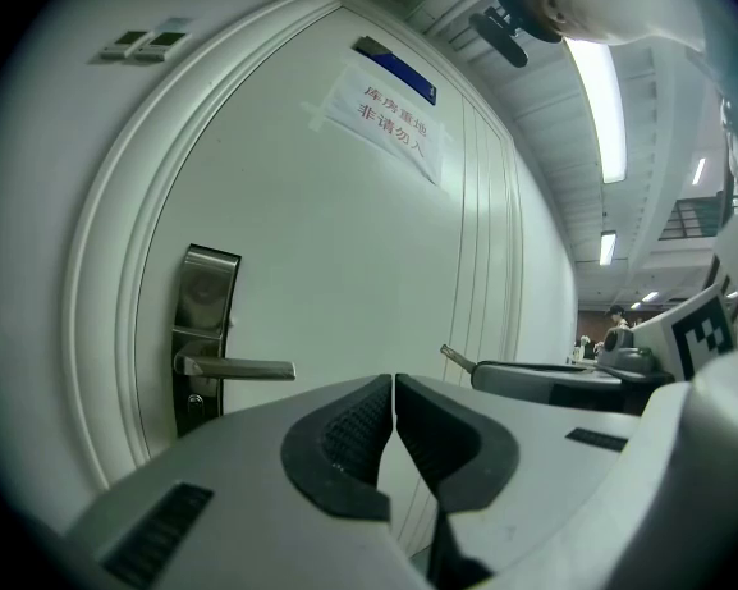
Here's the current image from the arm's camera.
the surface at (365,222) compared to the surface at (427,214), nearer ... The surface at (365,222).
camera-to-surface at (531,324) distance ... 29.3 in.
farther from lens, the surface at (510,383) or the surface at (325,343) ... The surface at (325,343).
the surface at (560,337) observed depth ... 53.5 in.
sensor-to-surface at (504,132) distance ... 25.7 in.
